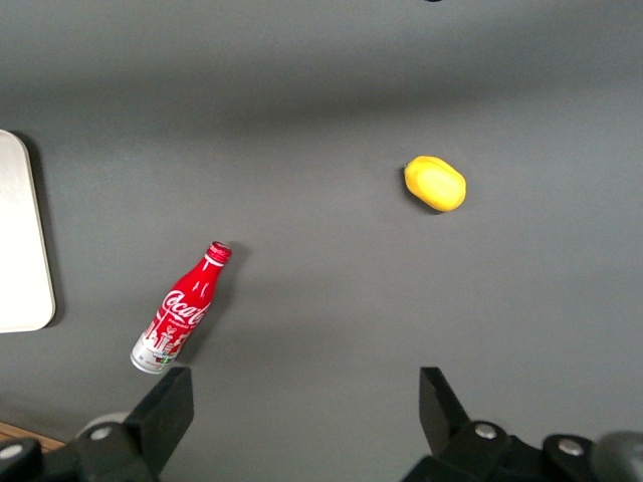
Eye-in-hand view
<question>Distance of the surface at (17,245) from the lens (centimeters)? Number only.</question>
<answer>52.2</answer>
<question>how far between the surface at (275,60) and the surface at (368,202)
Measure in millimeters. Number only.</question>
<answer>217</answer>
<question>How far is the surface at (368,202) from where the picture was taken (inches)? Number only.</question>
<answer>20.4</answer>
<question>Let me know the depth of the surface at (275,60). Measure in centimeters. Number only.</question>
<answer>49.2</answer>
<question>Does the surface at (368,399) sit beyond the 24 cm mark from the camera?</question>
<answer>Yes.</answer>
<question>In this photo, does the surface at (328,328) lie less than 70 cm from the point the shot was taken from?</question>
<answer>Yes.</answer>
